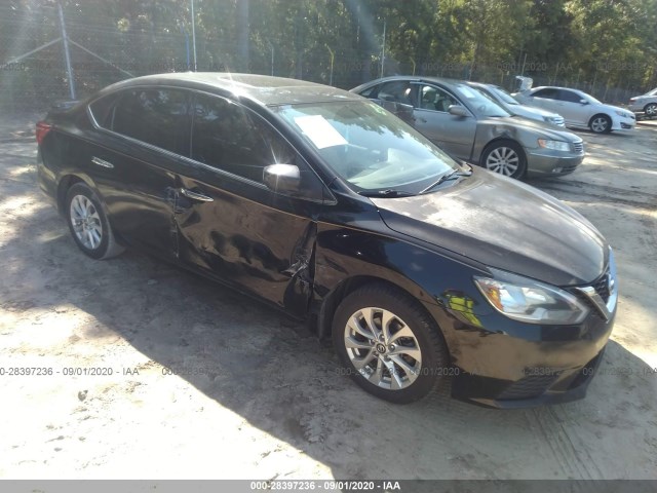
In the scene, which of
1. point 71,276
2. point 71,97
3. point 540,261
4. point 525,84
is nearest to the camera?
point 540,261

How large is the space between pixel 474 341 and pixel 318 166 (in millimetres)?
1276

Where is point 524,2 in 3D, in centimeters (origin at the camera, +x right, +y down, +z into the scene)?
(961, -1198, 2420)

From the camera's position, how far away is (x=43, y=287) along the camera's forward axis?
148 inches

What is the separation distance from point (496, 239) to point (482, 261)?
0.21 m

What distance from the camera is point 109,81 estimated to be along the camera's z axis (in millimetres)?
12461

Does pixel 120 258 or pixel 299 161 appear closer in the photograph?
pixel 299 161

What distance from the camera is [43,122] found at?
439 cm

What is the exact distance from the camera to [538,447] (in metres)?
2.53

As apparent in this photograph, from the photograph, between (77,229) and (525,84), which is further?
(525,84)

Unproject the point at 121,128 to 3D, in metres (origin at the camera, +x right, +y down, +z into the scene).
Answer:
(-1.57, -0.89, 3.74)

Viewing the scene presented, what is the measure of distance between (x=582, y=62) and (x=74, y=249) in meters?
33.3

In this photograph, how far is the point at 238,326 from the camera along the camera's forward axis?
11.2ft

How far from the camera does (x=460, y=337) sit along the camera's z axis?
2.39 m

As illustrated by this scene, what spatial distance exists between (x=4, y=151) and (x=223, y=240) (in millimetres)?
6707

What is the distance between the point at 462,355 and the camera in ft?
7.95

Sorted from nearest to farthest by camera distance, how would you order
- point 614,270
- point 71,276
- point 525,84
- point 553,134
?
point 614,270
point 71,276
point 553,134
point 525,84

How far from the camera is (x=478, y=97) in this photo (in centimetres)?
816

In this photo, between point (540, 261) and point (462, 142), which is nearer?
point (540, 261)

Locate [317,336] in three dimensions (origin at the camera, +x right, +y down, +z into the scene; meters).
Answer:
(-0.07, 0.56, 3.04)

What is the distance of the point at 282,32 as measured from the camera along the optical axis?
55.2ft

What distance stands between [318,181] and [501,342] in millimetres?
1289

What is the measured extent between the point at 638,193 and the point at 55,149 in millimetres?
7918
